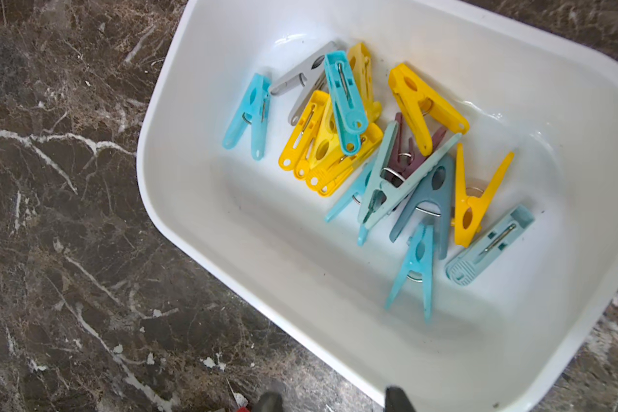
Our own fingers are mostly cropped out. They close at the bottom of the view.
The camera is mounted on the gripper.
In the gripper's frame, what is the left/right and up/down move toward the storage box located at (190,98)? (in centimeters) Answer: left 9.4 centimeters; up 6.0 centimeters
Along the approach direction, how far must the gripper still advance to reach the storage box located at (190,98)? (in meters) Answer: about 0.160 meters
